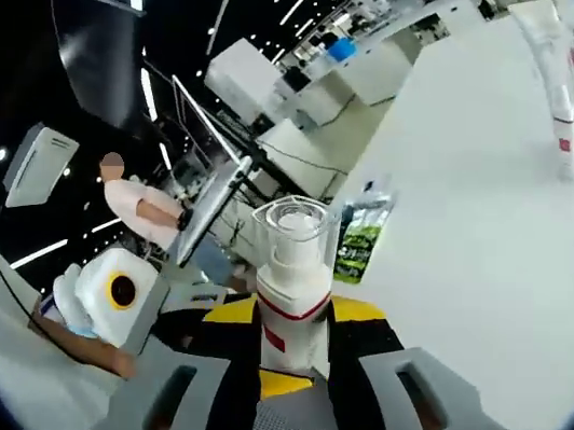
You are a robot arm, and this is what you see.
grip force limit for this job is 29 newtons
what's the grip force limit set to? 29 newtons
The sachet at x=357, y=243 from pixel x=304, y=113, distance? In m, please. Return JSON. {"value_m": 4.08}
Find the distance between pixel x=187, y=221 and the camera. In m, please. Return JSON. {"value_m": 0.64}
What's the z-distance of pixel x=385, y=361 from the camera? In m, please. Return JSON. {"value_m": 0.05}
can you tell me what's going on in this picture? a gripper with yellow and black fingers is holding a white container with a red band beside a white table, with a person and more tables in the background.
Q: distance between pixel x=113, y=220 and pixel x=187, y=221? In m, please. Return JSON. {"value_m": 4.56}
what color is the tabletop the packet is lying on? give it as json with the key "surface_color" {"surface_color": "white"}
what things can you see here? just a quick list white bottle or tube, green packet, gripper, table, person
